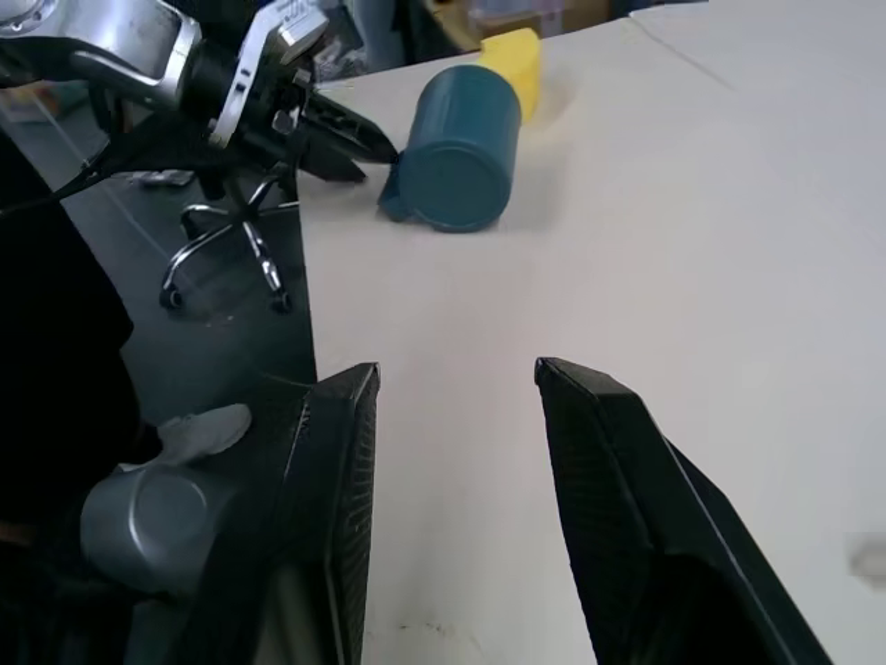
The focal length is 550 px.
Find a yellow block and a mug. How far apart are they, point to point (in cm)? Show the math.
Yellow block: pixel (514, 57), depth ~ 44.9 cm
Mug: pixel (457, 147), depth ~ 32.8 cm
Difference across the image ~ 12.7 cm
Depth difference = 44.9 - 32.8 = 12.1 cm
Total distance = sqrt(difference across the image**2 + depth difference**2) = sqrt(12.7**2 + 12.1**2) = 17.5 cm
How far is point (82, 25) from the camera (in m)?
0.279
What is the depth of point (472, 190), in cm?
34.9
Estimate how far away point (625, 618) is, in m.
0.062
